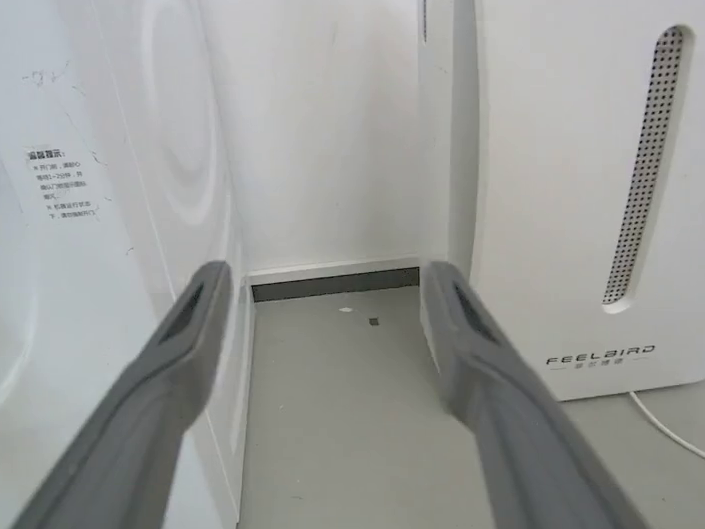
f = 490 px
Depth reading at the white FEELBIRD appliance @ (581,142)? Roughly is fine. 49cm
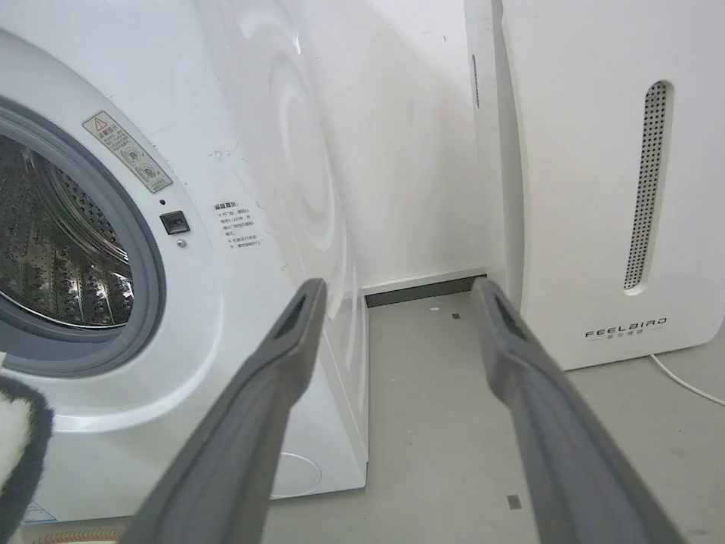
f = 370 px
Depth reading at the washing machine @ (236,226)? Roughly is fine. 36cm
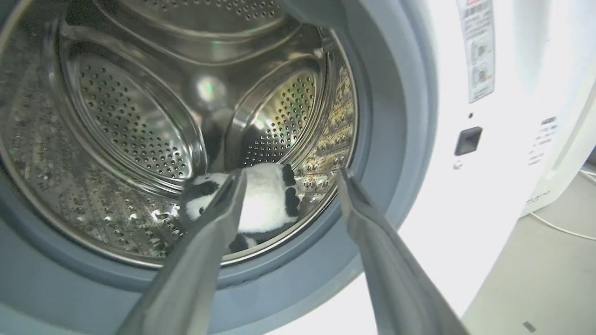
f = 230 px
Depth reading at the spot at (235,54)? Roughly is fine. 45cm
